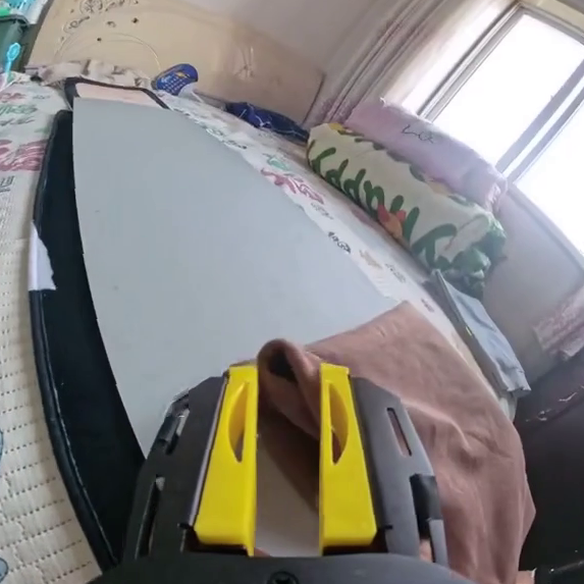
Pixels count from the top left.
[request] Let me know the depth of pixel (x=321, y=139).
[reply] About 1410 millimeters.
[request] Compare the depth of pixel (x=309, y=323) and pixel (x=126, y=342); which is closer to the camera?
[reply] Pixel (x=126, y=342) is nearer.
[request] Compute the depth of pixel (x=326, y=308) in camera coordinates.
[reply] Around 396 millimeters.
[request] Pixel (x=126, y=342) to pixel (x=326, y=308), how far?
[reply] I'd say 264 millimeters.
[request] From this vantage point, how far off is pixel (x=219, y=294)?
[reply] It's about 305 millimeters away.
[request] Let me know the depth of pixel (x=470, y=139).
[reply] 1677 millimeters or so.
[request] i need the depth for pixel (x=351, y=272)
[reply] 543 millimeters.
[request] Measure pixel (x=309, y=323) to pixel (x=470, y=139), straight line.
[reply] Close to 2140 millimeters.
